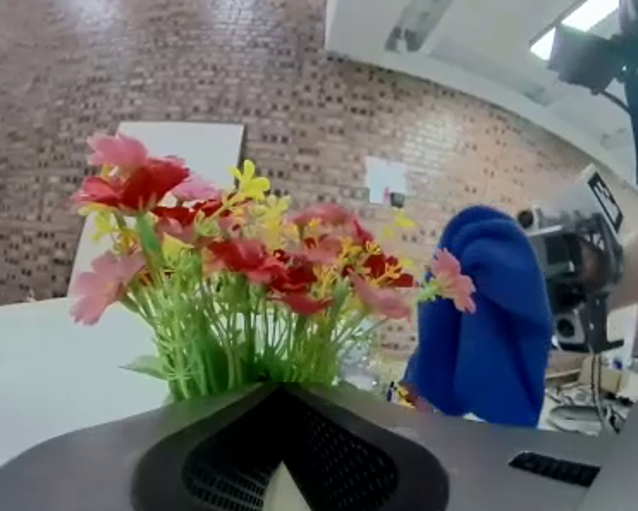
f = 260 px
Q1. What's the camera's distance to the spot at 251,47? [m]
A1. 1.608 m.

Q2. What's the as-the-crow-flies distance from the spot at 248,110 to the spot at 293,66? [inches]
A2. 20.1 in.

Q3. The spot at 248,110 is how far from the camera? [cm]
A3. 159.0 cm.

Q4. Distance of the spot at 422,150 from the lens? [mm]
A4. 1820 mm.

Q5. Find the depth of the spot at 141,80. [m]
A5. 1.443 m.

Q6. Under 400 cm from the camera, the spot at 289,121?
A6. Yep.

